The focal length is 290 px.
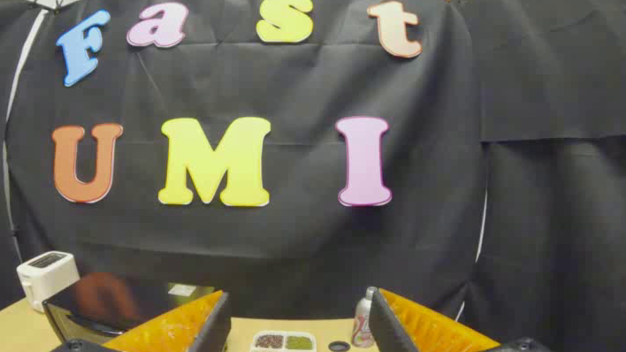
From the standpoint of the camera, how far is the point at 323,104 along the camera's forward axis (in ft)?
2.690

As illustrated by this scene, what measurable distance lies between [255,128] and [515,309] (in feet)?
3.245

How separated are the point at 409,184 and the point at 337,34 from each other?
605mm

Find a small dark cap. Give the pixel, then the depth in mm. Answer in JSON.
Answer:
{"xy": [339, 346], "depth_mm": 587}

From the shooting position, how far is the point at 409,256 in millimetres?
814

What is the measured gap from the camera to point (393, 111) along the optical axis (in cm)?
82.2

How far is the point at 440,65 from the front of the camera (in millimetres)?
847

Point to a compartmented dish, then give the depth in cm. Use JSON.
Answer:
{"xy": [284, 348], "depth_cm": 55.6}

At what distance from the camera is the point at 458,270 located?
2.672ft

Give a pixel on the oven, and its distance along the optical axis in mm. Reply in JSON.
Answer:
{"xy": [119, 304], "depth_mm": 405}

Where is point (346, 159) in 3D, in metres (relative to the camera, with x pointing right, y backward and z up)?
(0.096, -0.811, 0.054)

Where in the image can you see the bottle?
(362, 318)

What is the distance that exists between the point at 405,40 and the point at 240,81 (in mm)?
592

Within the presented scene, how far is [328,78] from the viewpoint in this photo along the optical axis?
2.725ft

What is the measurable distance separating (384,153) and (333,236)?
311 millimetres

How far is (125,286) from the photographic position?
1.608 feet

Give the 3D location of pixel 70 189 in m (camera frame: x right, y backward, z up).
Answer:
(-0.834, -0.708, -0.043)

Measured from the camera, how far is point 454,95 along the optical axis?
2.760 feet
